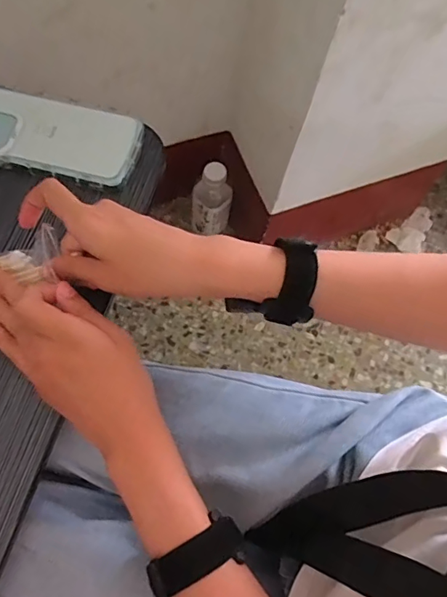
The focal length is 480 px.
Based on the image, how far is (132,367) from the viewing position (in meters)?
0.306

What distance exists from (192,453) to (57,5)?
0.539m

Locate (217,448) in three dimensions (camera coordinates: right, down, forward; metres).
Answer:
(-0.005, 0.118, 0.365)

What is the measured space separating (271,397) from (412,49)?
0.465 m

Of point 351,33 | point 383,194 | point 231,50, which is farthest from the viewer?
point 383,194

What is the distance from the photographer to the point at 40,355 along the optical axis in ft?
0.976

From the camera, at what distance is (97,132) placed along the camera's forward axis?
422 millimetres

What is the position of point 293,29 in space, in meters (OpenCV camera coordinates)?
(0.080, -0.312, 0.606)

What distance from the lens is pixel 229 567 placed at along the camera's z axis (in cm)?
27.1

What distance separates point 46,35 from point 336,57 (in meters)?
0.346

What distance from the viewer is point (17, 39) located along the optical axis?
584 millimetres

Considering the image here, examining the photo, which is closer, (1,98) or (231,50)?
(1,98)

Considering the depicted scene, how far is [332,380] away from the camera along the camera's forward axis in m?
0.876

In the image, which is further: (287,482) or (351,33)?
(351,33)

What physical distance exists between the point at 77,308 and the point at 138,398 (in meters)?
0.075

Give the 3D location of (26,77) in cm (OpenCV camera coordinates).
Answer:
(-25.5, -28.2, 62.2)

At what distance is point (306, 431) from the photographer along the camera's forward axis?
38.4 centimetres

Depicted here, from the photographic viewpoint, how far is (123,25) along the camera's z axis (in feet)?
2.066

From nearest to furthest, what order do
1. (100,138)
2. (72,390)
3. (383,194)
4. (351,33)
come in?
(72,390) < (100,138) < (351,33) < (383,194)

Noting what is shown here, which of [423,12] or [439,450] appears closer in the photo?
[439,450]

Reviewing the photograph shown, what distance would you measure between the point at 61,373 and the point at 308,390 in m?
0.228

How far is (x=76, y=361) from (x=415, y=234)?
879 millimetres

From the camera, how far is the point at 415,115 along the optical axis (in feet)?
2.416
